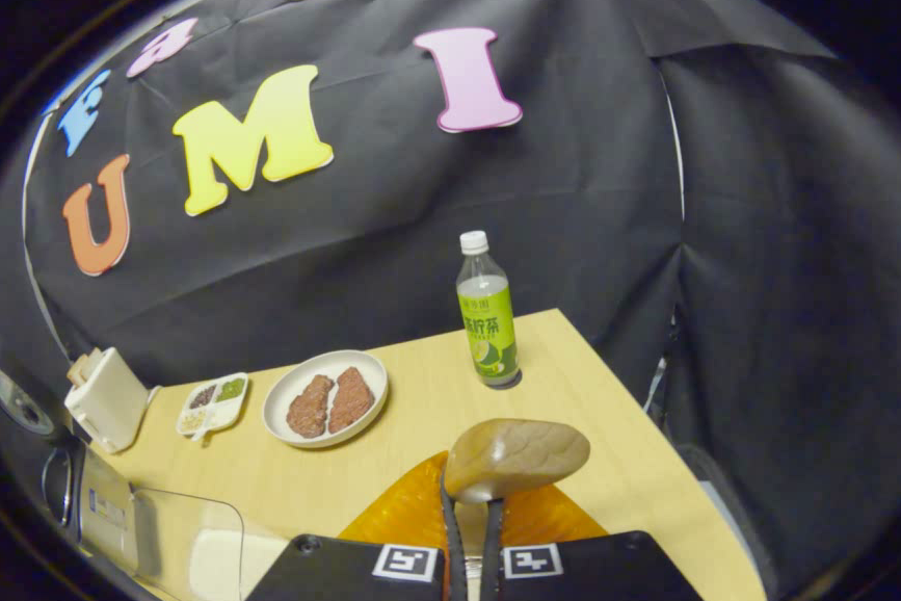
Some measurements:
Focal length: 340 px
width (the green-labelled bottle) - 58 millimeters
real distance the wooden spoon located at (515, 458) to the small divided dish located at (214, 404) - 625 millimeters
